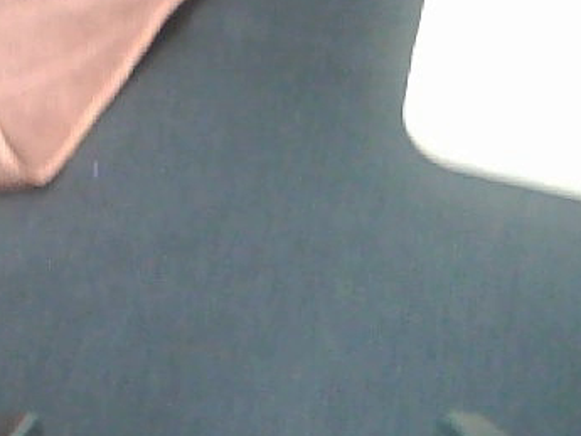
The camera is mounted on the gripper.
Report the depth value at the point at <357, 105>. In cm, please. Answer: 45.7
How far is the point at <191, 26> beyond the point at <527, 388> as seen from the camera? In cm, please. Answer: 9.9
please estimate depth for the point at <433, 140>
In cm, please. Answer: 42.8
Find the distance between the point at <260, 347> and the camera. In cm, please. Answer: 37.8
What's the depth to the point at <570, 418>? In cm, please. Answer: 37.3
In this picture, how far from the camera is the point at <463, 350>? In cm, please. Answer: 38.6
